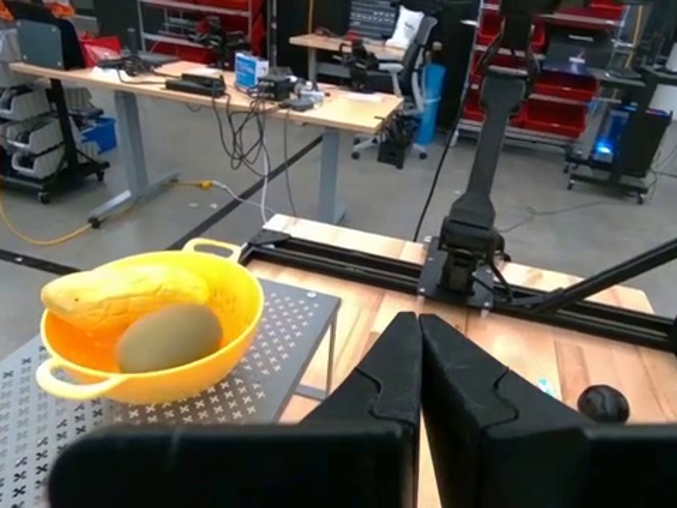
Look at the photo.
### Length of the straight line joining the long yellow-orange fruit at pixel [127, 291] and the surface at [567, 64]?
~4.31 m

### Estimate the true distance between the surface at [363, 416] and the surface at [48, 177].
~3.16 m

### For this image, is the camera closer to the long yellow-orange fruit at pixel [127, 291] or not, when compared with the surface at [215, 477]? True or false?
false

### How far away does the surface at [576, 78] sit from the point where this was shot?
~3.92 m

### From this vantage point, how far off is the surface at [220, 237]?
~2.59 m

